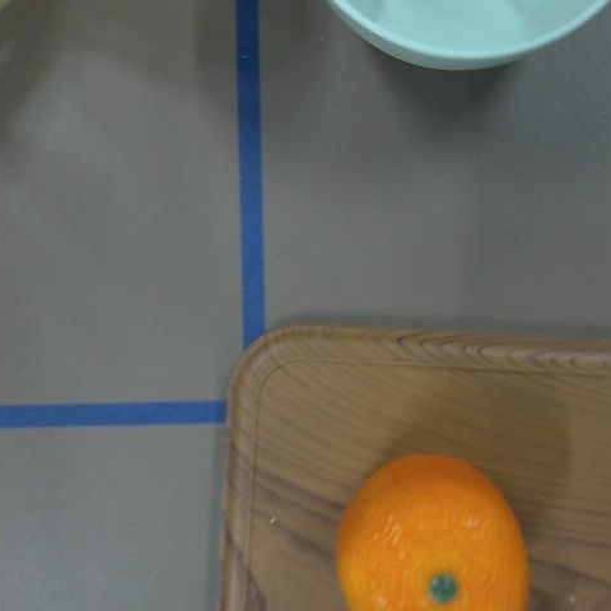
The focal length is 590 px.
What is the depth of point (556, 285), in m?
0.26
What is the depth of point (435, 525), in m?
0.20
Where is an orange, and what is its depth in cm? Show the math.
Location: (429, 535)
Edge pixels: (337, 532), (521, 532)
Size in the image = 521 - 337 = 184 px
Physical size ≈ 6.7 cm
Depth = focal length * physical size / size in the image = 590 * 6.7 / 184 = 21.5 cm
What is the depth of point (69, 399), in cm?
26.2
